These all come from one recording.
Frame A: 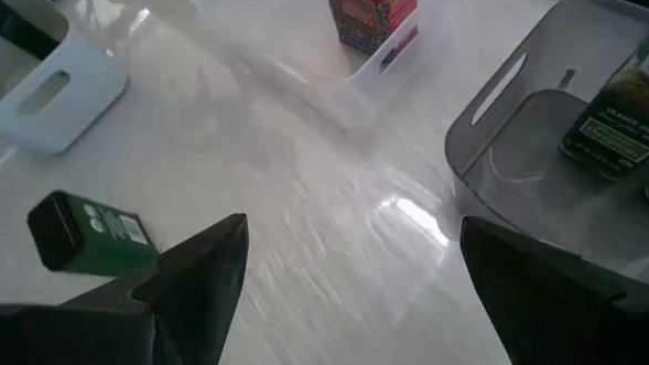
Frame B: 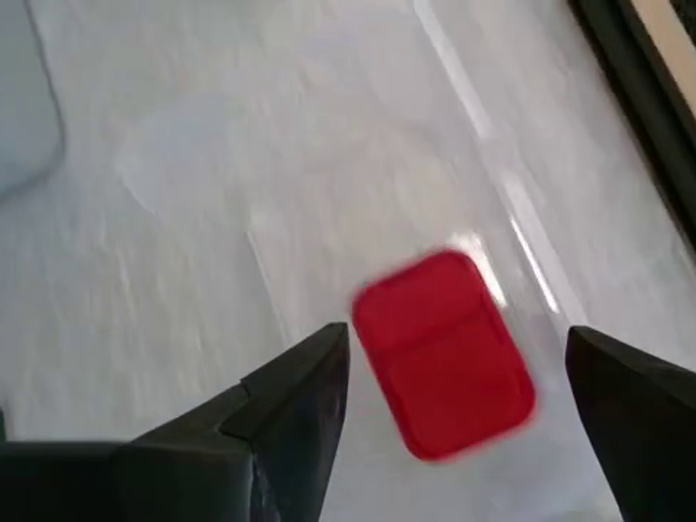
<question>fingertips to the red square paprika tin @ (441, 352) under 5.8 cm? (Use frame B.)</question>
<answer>Yes</answer>
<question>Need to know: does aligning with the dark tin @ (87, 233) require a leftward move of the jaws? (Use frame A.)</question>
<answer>Yes</answer>
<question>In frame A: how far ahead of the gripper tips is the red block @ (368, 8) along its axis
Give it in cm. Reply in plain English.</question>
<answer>19.3 cm forward.</answer>
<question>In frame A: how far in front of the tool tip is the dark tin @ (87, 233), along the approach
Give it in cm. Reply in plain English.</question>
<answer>That'd be 12.0 cm.</answer>
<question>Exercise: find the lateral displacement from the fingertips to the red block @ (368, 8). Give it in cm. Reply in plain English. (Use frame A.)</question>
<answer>Something like 2.3 cm to the right.</answer>
